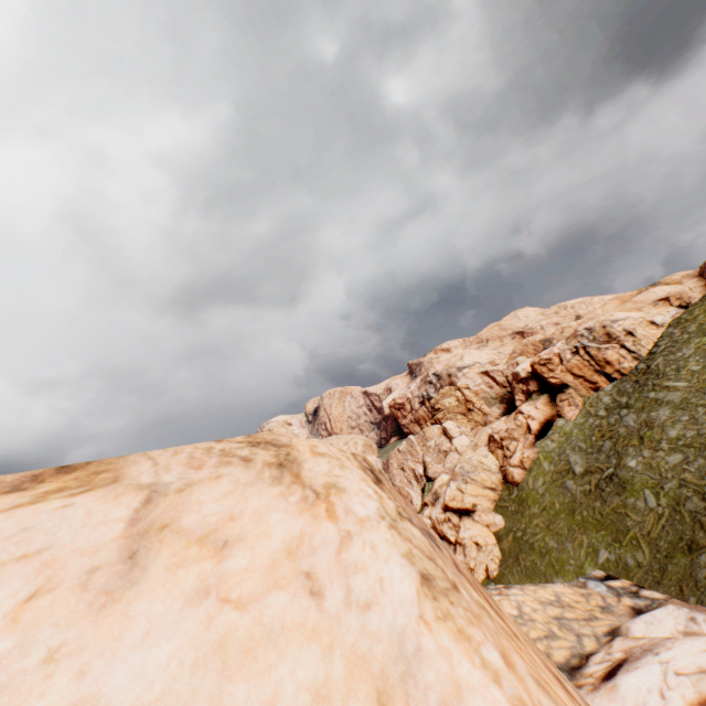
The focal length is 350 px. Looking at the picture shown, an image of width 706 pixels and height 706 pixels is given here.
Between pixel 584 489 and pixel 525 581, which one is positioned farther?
pixel 584 489

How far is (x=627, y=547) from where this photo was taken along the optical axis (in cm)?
2130

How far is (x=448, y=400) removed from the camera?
47.5 m

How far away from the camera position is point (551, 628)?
624cm

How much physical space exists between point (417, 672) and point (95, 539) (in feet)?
9.12

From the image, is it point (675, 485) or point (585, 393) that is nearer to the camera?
point (675, 485)

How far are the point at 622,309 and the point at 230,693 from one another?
161ft

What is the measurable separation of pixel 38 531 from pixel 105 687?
4.88 feet

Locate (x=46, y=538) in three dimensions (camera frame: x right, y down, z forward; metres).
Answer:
(-2.50, 1.52, 2.88)

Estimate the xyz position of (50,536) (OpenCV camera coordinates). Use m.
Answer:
(-2.49, 1.51, 2.91)

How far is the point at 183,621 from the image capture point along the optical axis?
8.36 feet

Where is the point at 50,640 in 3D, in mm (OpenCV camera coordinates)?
(-1940, 1841, 2262)

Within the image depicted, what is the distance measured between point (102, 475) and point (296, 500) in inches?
81.0

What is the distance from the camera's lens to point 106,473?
3775mm

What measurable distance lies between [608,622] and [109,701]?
25.2 ft

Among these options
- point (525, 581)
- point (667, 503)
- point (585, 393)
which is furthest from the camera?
point (585, 393)

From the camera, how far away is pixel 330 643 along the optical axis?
264 centimetres

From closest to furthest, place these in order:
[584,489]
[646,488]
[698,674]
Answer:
[698,674] < [646,488] < [584,489]

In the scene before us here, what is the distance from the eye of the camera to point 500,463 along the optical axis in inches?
1447

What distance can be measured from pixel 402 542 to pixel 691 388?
32379 millimetres

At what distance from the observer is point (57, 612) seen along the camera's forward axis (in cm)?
241

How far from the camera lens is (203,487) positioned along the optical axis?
151 inches

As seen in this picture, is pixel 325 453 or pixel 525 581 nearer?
pixel 325 453
